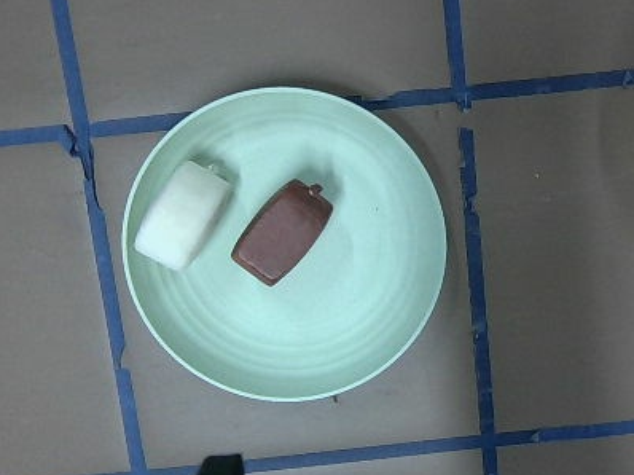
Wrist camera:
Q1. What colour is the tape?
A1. The tape is blue.

Q2. How big is the gap between the gripper tips and the white bun near (182, 217)? Answer in a sentence.
A2. Measured from the fingertips, the white bun near (182, 217) is 31.9 cm away.

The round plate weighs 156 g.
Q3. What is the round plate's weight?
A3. The round plate weighs 156 g.

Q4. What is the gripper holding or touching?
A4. Nothing

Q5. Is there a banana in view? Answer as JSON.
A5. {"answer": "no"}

